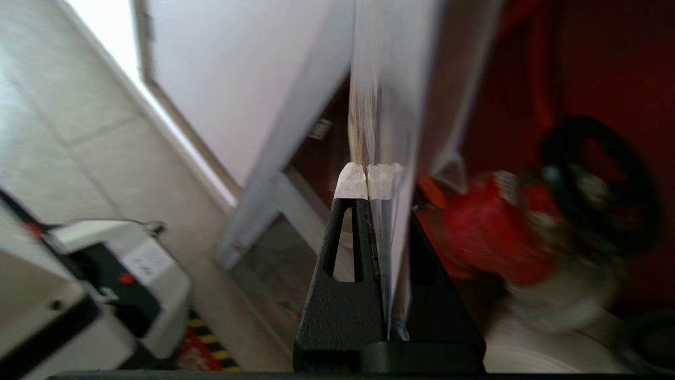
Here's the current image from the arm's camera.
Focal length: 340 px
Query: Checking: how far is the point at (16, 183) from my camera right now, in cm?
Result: About 114.3 centimeters.
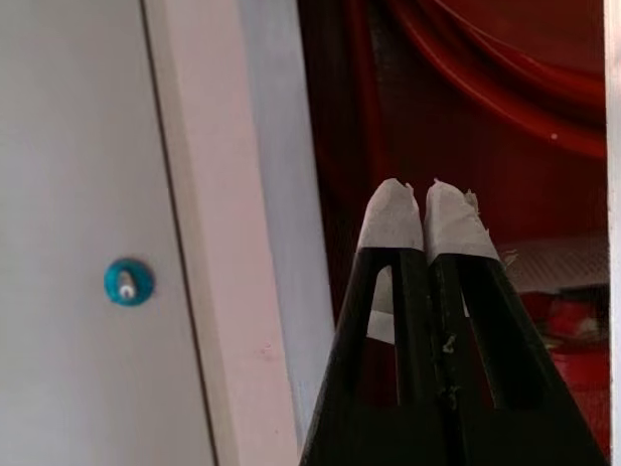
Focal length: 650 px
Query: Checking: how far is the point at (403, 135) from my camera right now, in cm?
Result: About 55.7 centimeters.
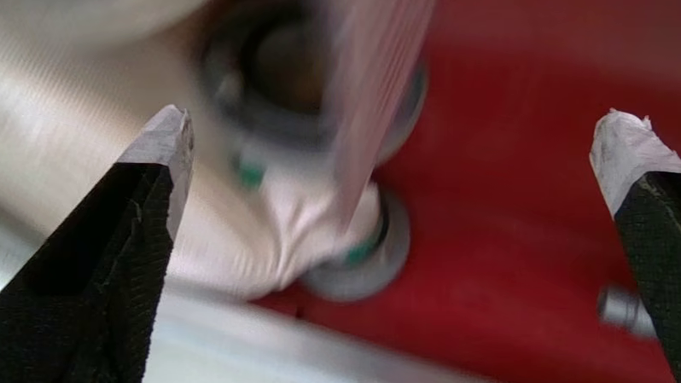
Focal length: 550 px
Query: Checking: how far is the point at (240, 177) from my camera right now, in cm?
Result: About 28.1 centimeters.
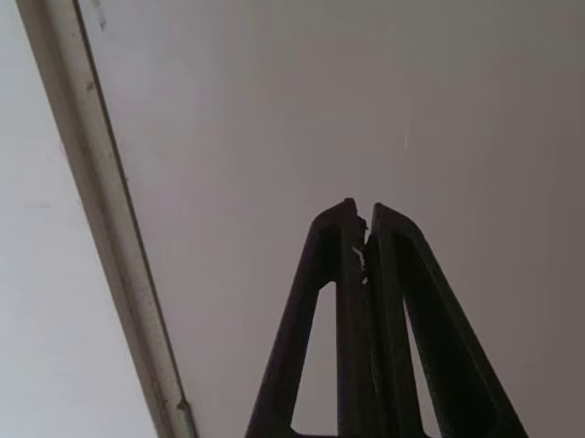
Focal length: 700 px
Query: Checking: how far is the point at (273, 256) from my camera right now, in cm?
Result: About 69.5 centimeters.
